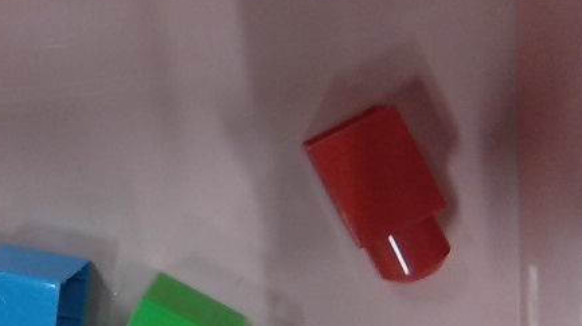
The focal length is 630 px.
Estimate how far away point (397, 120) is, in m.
0.21
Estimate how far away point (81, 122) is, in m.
0.24
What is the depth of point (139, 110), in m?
0.23
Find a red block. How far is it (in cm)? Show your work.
Pixel: (367, 161)
Endpoints: (347, 121), (427, 274)
Apparent span = √((427 - 347)² + (274 - 121)²) = 173 px
Real span ≈ 5.9 cm
Depth = focal length × real span / apparent span = 630 × 5.9 / 173 = 21.5 cm
